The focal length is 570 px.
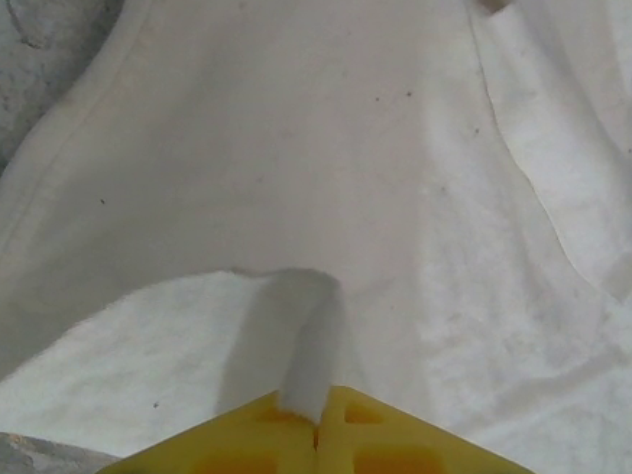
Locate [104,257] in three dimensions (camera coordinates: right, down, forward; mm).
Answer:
(-63, 6, 169)

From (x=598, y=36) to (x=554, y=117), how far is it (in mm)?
39

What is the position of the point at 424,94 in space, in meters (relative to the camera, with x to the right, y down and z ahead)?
(0.039, -0.052, 0.205)

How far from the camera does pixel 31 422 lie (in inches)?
6.83

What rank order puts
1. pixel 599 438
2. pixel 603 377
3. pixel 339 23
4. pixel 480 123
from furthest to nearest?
pixel 599 438
pixel 603 377
pixel 480 123
pixel 339 23

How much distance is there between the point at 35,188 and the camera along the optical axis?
0.150m

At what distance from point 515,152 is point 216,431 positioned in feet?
0.653

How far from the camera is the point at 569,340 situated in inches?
12.16

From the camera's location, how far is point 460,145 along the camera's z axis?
0.728 ft

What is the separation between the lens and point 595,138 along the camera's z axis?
0.256 meters

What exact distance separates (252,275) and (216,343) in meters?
0.027

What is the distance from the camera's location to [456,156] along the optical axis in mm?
223

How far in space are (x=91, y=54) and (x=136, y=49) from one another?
12 millimetres

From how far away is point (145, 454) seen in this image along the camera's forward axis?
0.070 metres

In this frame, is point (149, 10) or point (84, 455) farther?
point (84, 455)

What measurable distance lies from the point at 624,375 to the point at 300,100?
11.38 inches

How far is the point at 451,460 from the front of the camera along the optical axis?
0.069 m

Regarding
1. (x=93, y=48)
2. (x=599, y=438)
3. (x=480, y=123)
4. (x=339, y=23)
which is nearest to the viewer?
(x=93, y=48)

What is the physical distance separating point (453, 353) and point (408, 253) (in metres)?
0.065

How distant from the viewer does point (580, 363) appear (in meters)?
0.323

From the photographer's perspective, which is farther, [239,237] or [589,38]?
[589,38]

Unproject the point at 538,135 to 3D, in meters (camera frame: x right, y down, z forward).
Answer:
(0.095, -0.044, 0.241)

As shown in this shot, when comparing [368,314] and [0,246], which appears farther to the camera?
[368,314]
